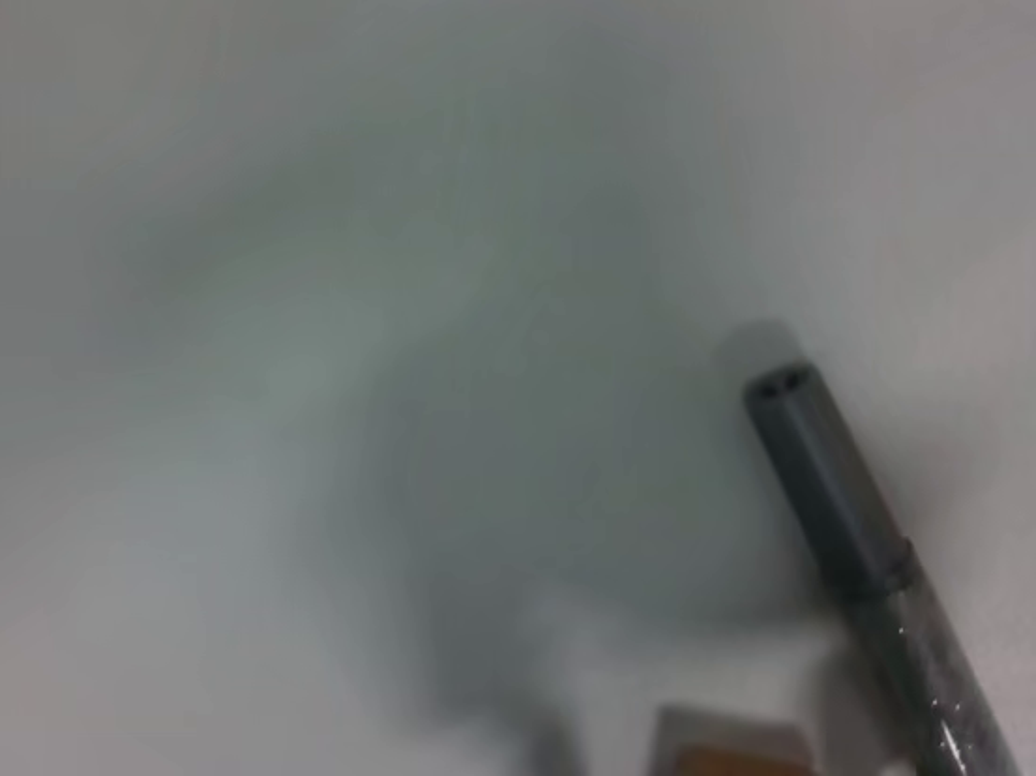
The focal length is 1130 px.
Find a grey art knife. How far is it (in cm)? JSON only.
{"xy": [849, 523], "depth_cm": 15.8}
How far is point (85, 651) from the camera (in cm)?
19.3
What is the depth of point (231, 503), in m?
0.18
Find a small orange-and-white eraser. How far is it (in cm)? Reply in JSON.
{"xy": [731, 745], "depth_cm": 18.2}
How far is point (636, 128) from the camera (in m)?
0.16
